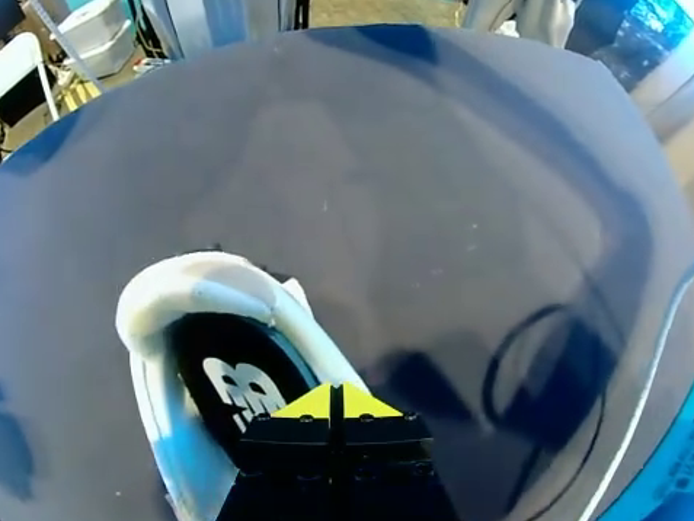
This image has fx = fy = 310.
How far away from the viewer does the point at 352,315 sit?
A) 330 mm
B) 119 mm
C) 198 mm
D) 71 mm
C
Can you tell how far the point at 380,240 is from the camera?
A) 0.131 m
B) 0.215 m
B
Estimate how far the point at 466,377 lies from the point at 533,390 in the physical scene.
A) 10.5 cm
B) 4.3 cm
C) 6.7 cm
C
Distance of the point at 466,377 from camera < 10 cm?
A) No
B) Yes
A
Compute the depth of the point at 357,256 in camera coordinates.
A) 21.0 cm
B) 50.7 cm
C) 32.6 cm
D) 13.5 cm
A
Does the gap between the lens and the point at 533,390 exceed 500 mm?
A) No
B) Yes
A
